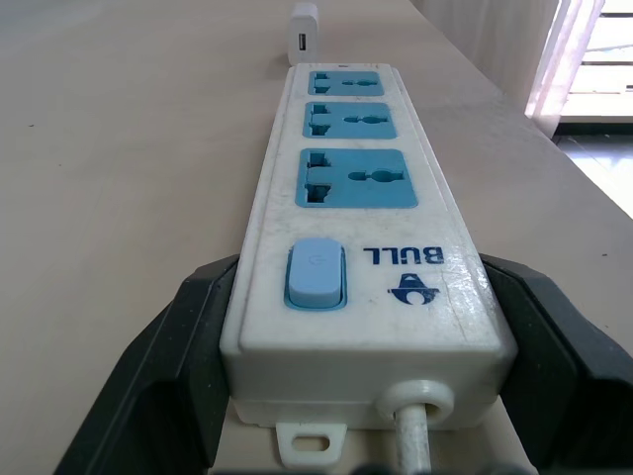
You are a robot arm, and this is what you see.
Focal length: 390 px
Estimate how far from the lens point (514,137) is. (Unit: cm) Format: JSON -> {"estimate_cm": 21.1}
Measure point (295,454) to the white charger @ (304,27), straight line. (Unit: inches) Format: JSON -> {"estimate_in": 10.6}
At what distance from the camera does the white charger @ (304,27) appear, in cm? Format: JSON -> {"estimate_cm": 27.2}
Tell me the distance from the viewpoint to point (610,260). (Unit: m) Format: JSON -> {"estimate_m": 0.137}
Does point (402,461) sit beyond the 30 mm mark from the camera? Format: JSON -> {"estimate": true}
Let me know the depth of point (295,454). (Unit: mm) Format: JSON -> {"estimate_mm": 86}
